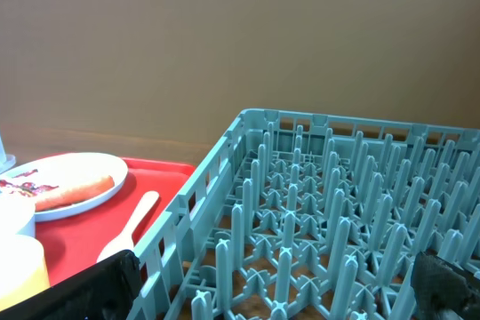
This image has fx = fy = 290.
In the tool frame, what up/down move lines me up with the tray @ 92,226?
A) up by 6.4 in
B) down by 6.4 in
B
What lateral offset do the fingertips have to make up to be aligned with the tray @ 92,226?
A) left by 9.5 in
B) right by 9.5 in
A
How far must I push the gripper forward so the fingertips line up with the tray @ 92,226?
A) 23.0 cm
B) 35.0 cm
A
